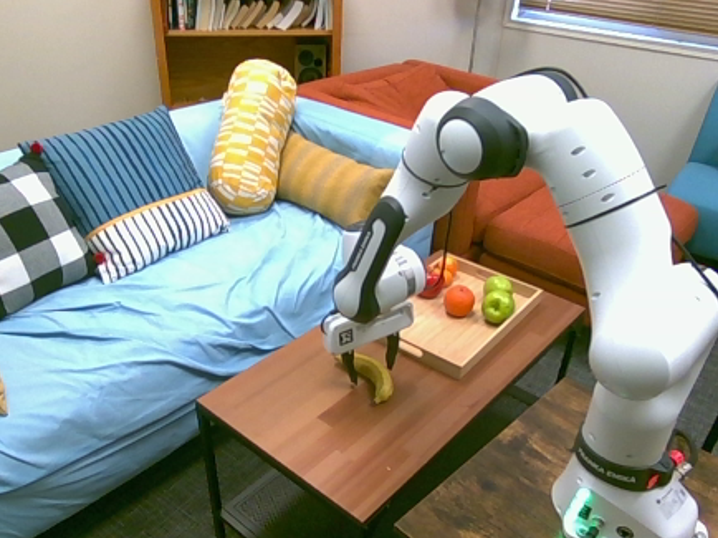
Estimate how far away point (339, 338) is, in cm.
129.6
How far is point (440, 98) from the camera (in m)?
0.927
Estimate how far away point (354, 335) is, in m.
1.310
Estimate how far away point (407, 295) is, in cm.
117.3
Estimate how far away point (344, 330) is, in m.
1.295
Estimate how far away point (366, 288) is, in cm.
109.7
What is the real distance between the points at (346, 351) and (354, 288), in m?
0.245
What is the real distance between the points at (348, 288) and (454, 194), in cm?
24.2
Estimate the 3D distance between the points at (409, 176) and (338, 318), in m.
0.379
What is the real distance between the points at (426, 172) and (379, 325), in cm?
42.4
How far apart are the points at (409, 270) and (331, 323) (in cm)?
20.5
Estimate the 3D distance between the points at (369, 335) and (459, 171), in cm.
45.5
